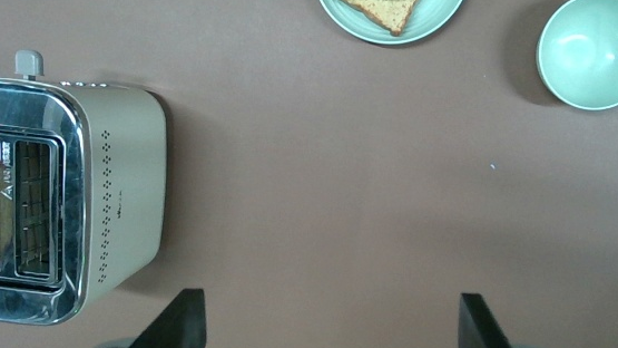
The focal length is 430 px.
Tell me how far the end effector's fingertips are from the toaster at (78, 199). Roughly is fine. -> Close to 375 millimeters.
